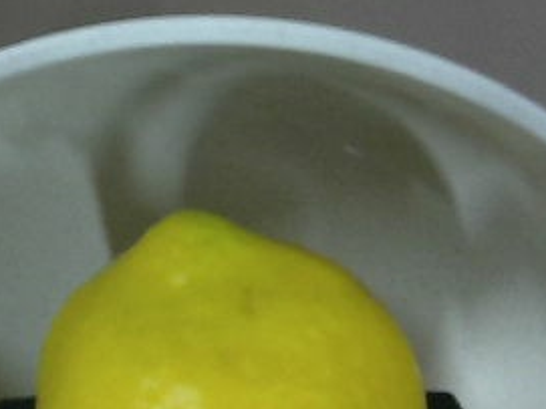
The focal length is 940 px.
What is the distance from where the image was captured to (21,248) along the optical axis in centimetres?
18.6

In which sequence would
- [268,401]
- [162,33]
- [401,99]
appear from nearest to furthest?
[268,401], [162,33], [401,99]

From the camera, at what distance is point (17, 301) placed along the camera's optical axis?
0.620ft

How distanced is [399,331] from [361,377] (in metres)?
0.02

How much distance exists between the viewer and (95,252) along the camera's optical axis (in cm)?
19.1

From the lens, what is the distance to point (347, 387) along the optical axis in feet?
0.44

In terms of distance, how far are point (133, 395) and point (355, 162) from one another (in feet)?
0.26

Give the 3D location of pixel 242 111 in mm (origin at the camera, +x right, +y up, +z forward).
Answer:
(-6, 18, 184)

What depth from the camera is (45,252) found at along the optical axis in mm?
188

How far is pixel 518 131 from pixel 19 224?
0.10 m

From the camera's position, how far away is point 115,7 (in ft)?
0.58

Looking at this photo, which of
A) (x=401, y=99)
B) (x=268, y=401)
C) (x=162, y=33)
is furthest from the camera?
(x=401, y=99)

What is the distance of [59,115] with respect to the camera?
0.564 ft

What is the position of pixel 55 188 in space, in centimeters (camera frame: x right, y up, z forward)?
(-4.3, 0.3, 18.2)

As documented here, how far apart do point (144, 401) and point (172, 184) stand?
0.07 metres

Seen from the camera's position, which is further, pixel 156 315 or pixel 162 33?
pixel 162 33

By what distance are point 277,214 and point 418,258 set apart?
1.19 inches

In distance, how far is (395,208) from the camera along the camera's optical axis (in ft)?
0.64

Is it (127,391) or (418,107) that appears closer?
(127,391)

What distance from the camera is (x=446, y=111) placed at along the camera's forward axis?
18.5cm

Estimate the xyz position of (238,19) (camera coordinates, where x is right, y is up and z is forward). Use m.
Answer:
(-0.006, 0.035, 0.173)

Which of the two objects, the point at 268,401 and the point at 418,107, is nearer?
the point at 268,401

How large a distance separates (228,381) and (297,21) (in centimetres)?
7.8
